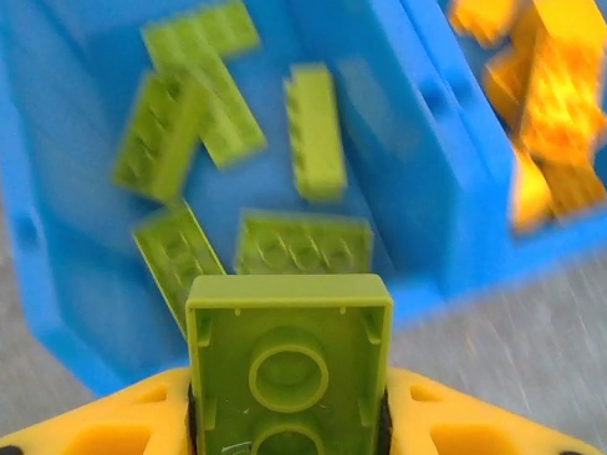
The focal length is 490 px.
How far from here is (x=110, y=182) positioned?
246 mm

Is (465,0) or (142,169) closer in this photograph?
(142,169)

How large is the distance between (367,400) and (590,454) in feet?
0.10

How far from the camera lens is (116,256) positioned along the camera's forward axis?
0.711 ft

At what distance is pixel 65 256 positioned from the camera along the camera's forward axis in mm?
164

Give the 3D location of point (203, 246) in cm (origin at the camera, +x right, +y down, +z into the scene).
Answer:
(-5.0, 0.9, 24.0)

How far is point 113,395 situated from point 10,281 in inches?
8.76

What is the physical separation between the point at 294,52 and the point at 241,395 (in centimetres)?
25.0

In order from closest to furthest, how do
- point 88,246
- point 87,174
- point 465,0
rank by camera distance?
point 88,246 < point 87,174 < point 465,0

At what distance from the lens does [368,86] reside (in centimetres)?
20.9

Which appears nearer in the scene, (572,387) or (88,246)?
(88,246)

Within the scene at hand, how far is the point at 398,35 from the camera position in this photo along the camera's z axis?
0.568 feet

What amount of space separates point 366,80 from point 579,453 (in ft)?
0.57

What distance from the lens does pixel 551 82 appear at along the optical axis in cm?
24.3

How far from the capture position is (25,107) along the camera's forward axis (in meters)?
0.17

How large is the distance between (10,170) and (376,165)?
0.15 m

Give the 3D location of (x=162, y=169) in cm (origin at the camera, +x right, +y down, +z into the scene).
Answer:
(-7.1, -2.9, 24.4)

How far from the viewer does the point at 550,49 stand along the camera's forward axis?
0.25 meters

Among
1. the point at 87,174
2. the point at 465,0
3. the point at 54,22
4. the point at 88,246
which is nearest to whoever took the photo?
the point at 88,246

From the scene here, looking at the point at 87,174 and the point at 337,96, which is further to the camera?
the point at 337,96

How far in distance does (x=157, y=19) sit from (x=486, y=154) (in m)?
0.23

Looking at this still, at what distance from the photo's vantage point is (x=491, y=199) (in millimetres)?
169

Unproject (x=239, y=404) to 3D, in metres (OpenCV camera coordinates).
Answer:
(-0.011, 0.029, 0.081)
